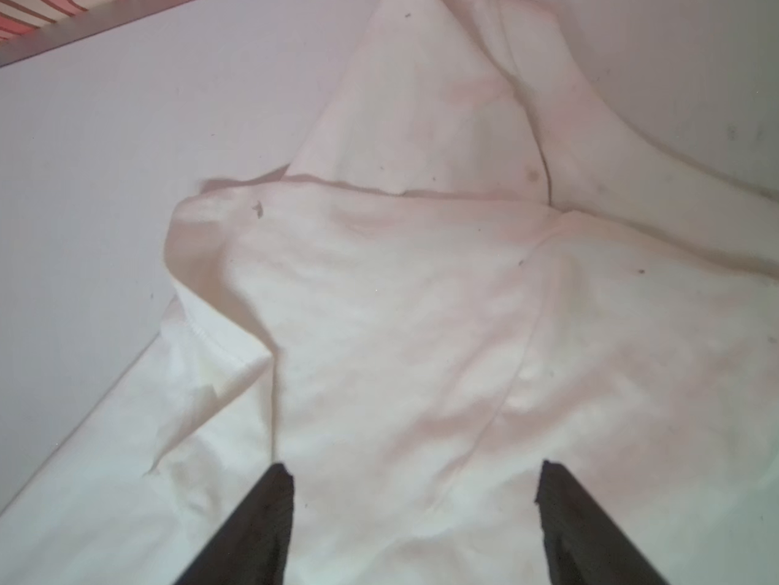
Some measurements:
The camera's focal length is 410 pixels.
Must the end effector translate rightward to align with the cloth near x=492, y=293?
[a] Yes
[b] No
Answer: a
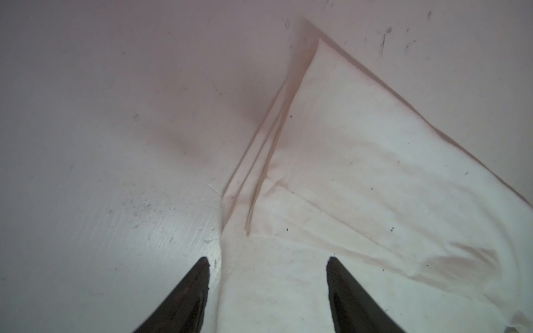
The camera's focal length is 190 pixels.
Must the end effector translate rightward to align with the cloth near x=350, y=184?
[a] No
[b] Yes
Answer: b
